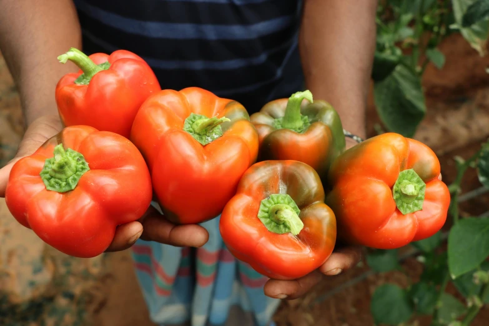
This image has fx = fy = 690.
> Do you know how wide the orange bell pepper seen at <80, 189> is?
~3.4 inches
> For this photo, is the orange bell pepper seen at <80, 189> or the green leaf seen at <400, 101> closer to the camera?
The orange bell pepper
